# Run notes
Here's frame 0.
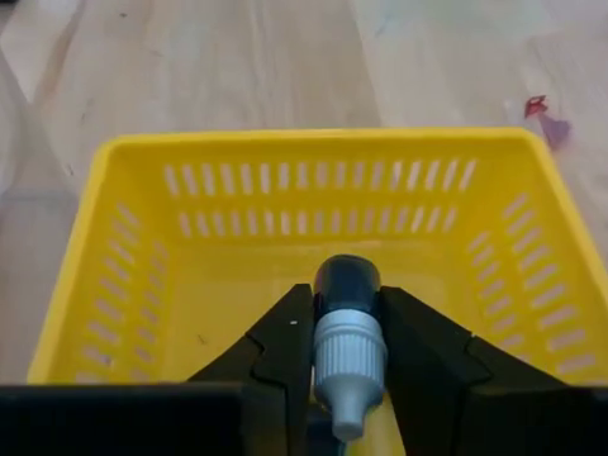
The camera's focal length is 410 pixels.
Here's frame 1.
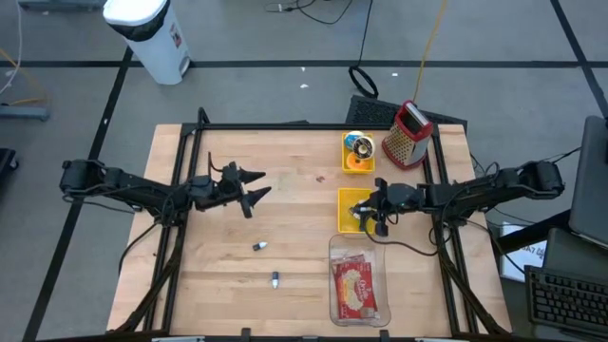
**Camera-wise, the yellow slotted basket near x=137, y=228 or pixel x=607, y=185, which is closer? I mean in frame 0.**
the yellow slotted basket near x=137, y=228

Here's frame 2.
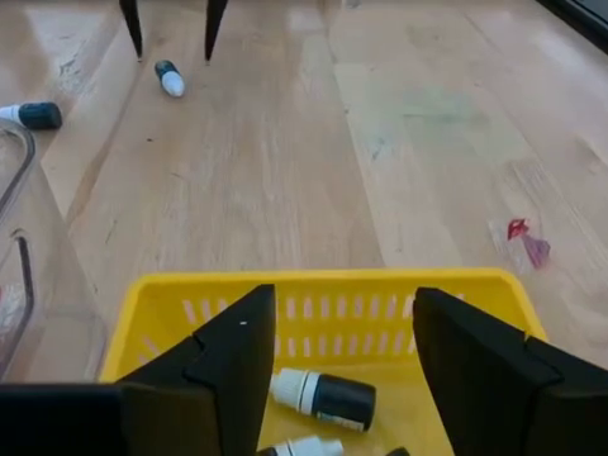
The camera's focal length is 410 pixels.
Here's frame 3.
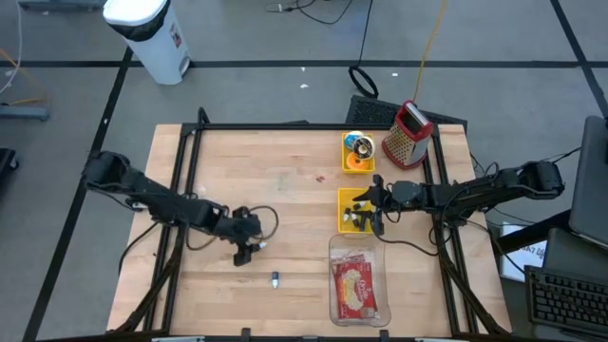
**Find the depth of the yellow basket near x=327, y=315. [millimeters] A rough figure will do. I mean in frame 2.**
176 millimeters

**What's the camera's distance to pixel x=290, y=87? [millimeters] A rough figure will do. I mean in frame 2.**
382 millimeters

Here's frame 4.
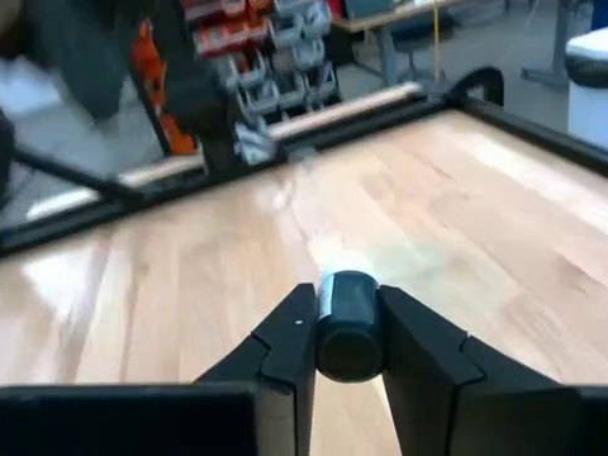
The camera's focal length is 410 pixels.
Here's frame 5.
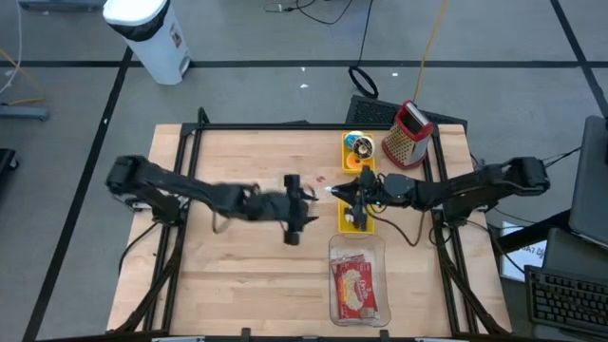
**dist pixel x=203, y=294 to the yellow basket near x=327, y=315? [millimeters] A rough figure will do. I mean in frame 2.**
53 millimeters

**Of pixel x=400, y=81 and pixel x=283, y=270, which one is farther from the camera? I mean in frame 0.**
pixel x=400, y=81

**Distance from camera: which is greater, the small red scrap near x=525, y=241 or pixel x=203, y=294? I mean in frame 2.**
the small red scrap near x=525, y=241

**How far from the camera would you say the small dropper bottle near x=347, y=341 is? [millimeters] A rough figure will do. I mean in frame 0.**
88 millimeters

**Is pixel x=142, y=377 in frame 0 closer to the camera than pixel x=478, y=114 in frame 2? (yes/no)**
yes

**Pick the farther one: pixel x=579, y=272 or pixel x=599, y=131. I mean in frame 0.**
pixel x=599, y=131

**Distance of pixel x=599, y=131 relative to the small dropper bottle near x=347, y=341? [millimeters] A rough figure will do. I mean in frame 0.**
224 millimeters

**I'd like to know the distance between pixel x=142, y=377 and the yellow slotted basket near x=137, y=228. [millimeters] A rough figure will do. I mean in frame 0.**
52 millimeters

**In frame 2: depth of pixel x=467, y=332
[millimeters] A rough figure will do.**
77 millimeters

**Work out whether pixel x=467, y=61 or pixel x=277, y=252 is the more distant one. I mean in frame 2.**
pixel x=467, y=61

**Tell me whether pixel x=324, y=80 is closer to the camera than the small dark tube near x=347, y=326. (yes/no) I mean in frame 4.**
no

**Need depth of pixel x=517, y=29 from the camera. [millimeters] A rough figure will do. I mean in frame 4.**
3729 millimeters

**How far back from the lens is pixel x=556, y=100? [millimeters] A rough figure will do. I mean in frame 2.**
376 millimeters

